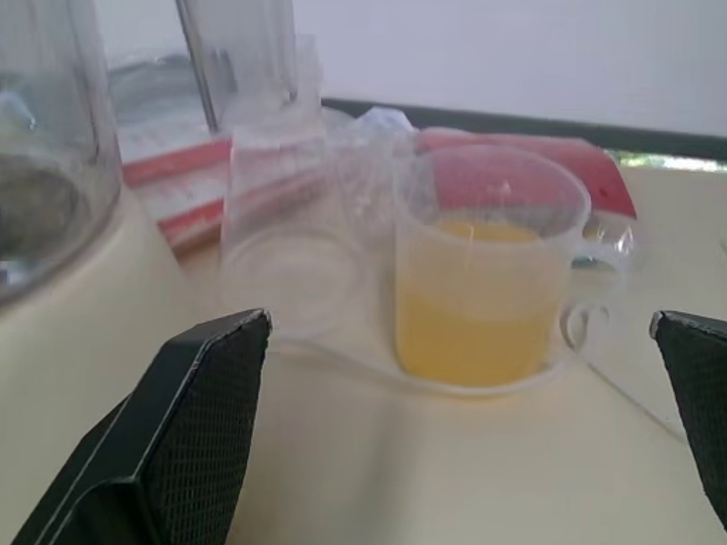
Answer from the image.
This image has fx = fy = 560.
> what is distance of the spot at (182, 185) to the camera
38.0 cm.
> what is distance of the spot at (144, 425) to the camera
6.1 cm.
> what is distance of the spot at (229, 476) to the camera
7.5 cm.
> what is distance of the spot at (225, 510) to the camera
7.4 cm.
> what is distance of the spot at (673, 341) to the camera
9.3 cm.
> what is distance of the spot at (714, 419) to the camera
8.1 cm.
